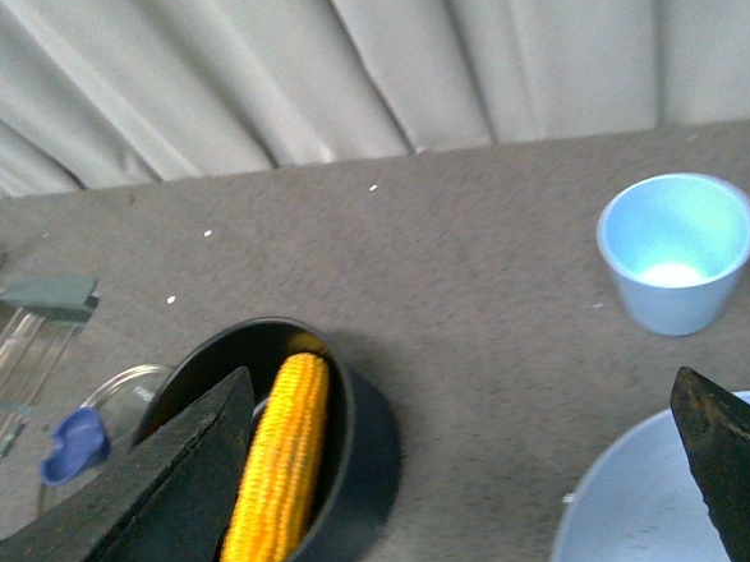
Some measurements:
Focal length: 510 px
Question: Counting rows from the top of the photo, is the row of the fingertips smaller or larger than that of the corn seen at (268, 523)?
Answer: The row number is smaller for the fingertips.

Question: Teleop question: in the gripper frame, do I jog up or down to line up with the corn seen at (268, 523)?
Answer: Go down.

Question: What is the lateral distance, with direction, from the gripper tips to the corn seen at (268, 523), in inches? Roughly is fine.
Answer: 4in to the left or so.

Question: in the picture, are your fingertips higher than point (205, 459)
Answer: Yes.

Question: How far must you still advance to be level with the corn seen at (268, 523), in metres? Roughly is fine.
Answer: 0.11m in the pointing direction.

